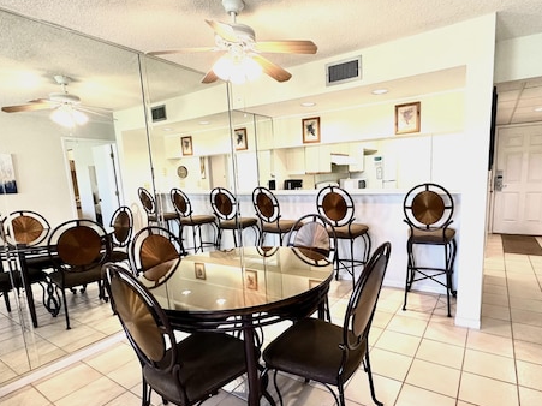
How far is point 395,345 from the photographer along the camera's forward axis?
2190 millimetres

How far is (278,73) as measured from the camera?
93.2 inches

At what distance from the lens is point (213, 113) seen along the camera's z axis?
409 centimetres

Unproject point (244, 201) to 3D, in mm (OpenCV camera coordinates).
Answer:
(-325, -8, 4367)

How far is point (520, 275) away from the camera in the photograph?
3445 millimetres

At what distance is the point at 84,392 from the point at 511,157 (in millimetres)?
6849

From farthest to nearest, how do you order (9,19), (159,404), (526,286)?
(526,286) > (9,19) > (159,404)

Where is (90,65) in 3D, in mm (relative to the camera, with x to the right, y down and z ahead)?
(-1469, -1125, 2918)

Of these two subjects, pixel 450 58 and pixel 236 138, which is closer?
pixel 450 58

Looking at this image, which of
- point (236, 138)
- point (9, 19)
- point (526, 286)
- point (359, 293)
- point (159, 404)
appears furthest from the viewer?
point (236, 138)

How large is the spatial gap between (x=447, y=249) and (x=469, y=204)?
1.89 feet

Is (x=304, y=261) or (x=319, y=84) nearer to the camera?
(x=304, y=261)

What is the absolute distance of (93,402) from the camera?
1883 millimetres

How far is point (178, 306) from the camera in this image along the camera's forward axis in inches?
54.4

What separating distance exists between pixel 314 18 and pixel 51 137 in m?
2.14

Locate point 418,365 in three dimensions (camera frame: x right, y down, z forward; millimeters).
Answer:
(969, 1063, 1930)

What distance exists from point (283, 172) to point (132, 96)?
2.74 m

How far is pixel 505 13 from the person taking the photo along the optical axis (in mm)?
2201

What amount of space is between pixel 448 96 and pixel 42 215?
13.8 feet

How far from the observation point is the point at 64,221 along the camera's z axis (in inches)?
105

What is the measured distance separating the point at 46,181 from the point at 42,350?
4.00ft

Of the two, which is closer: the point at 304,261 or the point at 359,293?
the point at 359,293

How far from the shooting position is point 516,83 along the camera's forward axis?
2.70m
